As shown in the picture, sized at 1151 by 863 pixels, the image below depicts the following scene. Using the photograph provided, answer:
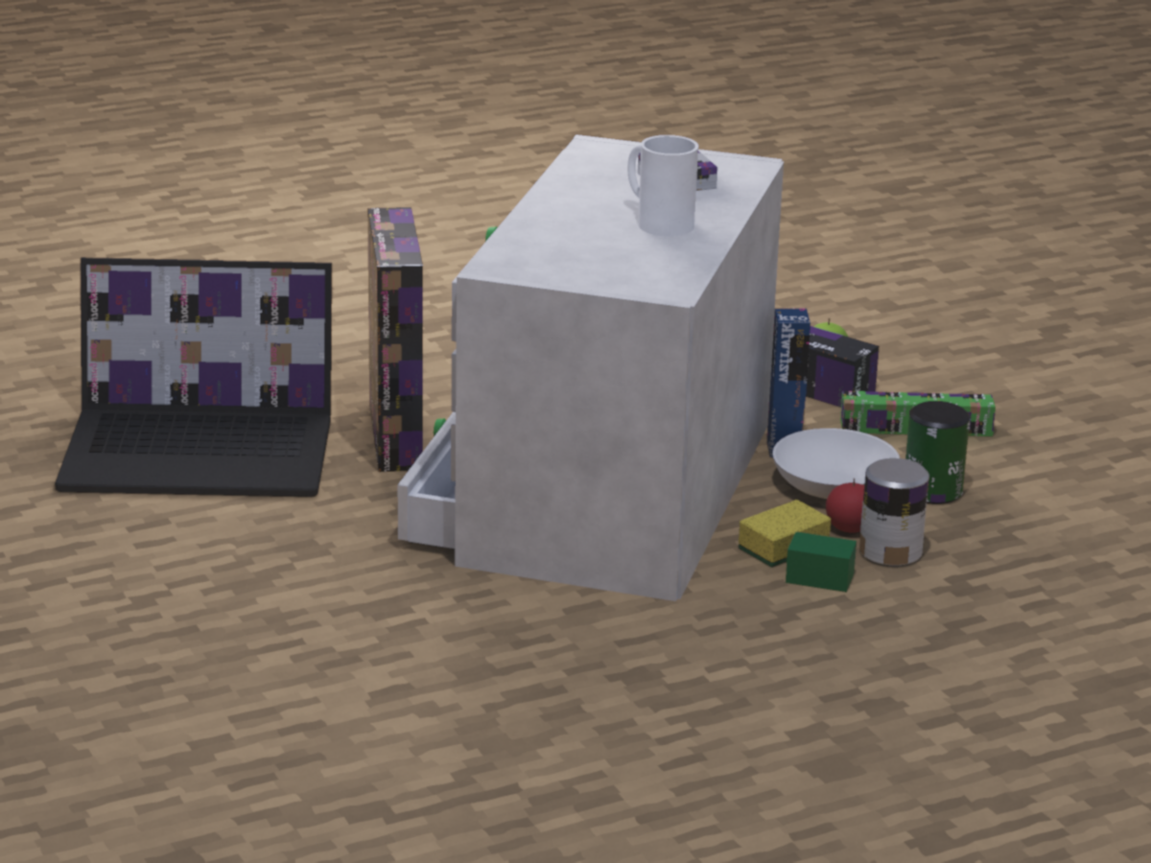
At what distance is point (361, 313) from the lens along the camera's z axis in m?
3.833

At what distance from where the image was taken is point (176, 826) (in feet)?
8.800

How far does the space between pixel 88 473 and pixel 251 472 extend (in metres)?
0.199

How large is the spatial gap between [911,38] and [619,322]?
2.220 m

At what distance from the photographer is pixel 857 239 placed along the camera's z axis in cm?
413.2

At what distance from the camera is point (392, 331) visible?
3.306 metres

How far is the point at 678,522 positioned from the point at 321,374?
641 mm

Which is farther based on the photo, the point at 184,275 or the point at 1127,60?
the point at 1127,60

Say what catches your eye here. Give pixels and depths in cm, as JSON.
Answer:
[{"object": "sponge", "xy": [779, 530], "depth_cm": 319.2}, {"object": "bowl", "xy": [828, 458], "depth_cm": 342.8}]

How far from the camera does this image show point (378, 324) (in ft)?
10.826

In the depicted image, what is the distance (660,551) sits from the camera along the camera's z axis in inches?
121.68

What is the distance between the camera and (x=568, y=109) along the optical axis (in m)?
4.635

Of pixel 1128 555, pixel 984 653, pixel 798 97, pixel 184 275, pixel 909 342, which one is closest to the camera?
pixel 984 653

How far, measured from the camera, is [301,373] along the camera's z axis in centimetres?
349.6

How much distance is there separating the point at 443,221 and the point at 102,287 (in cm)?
80.1

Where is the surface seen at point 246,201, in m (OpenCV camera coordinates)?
(-0.508, -0.355, 4.210)

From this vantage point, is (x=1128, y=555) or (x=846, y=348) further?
(x=846, y=348)

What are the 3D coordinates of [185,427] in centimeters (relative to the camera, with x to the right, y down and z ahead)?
(-49.6, -0.5, 346.1)
